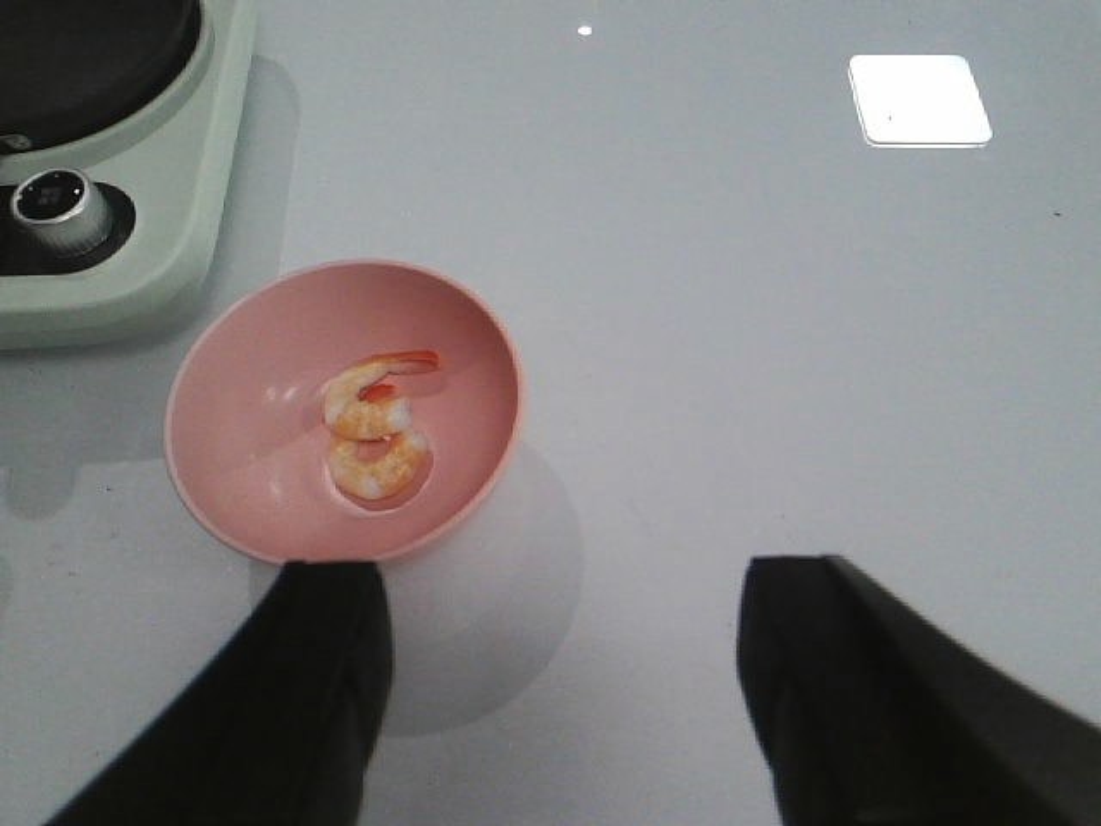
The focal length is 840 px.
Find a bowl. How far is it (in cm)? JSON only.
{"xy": [246, 434], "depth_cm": 34.8}
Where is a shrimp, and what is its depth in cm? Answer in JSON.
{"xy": [365, 412], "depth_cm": 35.6}
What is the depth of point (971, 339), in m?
0.404
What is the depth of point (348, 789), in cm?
9.3
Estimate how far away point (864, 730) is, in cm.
8.6
